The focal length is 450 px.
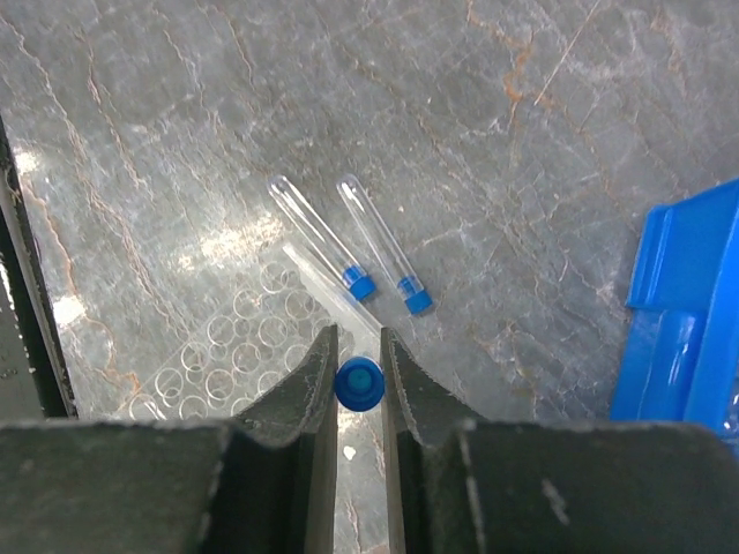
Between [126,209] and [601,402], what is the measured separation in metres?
0.287

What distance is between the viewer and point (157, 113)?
0.269 m

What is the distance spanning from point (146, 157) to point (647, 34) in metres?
0.289

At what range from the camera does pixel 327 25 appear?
0.259 metres

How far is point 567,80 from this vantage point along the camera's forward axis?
0.242m

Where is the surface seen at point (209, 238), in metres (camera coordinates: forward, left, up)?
(0.261, 0.091, 0.023)

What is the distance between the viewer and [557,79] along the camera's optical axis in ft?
0.798

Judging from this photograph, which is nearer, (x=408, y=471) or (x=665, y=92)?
(x=408, y=471)

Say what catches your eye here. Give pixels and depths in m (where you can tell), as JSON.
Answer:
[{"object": "blue-capped clear plastic tube", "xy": [359, 384]}, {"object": "blue plastic bin", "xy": [693, 312], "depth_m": 0.166}, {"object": "flat clear plastic tube rack", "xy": [231, 346]}]

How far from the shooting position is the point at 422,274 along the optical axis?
9.71 inches

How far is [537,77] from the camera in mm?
244

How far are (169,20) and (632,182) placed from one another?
0.283 m

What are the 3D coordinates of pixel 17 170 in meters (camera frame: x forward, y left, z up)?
(0.278, 0.217, 0.067)

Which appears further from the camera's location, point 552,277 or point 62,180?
point 62,180

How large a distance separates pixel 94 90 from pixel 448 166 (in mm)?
221

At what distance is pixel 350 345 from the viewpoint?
247mm

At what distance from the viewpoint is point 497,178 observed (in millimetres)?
244

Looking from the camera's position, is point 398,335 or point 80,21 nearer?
point 398,335
